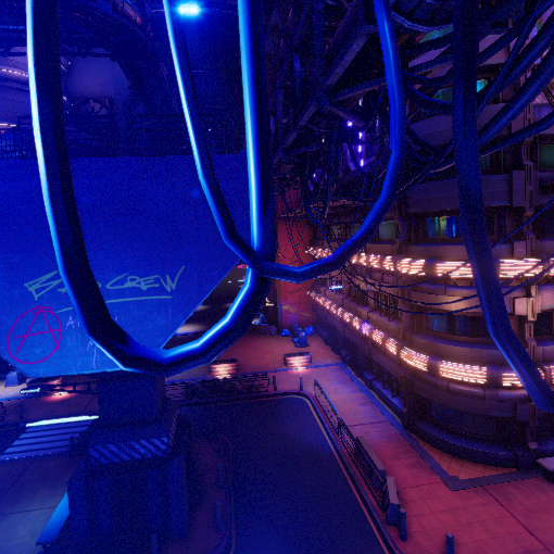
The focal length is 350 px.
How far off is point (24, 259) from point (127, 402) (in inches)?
267

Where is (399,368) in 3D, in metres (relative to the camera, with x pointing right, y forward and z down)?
(6.94, 20.46, 5.14)

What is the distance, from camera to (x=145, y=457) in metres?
13.7

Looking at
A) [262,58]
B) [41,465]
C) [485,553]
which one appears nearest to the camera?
[262,58]

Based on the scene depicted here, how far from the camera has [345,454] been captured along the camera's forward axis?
1799 centimetres

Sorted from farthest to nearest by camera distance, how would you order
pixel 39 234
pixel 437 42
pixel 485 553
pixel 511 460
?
1. pixel 511 460
2. pixel 485 553
3. pixel 39 234
4. pixel 437 42

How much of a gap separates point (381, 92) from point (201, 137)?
262 inches

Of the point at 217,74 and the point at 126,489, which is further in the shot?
the point at 217,74

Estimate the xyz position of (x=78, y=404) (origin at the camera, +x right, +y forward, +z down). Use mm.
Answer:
(-13741, 24460, 8727)

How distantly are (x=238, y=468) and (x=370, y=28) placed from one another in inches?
723

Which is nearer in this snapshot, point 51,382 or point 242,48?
point 242,48

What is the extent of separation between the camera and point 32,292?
9.60 meters

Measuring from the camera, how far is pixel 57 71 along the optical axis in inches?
46.3

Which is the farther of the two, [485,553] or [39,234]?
[485,553]

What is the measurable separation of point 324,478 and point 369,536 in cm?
331

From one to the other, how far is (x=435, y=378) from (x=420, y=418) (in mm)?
2873

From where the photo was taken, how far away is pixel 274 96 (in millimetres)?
12522

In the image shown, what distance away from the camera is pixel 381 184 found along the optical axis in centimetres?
2187

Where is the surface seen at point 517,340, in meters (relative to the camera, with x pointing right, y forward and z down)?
(1.13, 1.70, 0.29)

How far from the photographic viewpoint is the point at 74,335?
9918 mm

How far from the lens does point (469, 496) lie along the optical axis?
15.0 metres

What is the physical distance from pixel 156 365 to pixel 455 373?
1767 centimetres

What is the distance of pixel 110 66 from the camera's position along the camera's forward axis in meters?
37.2
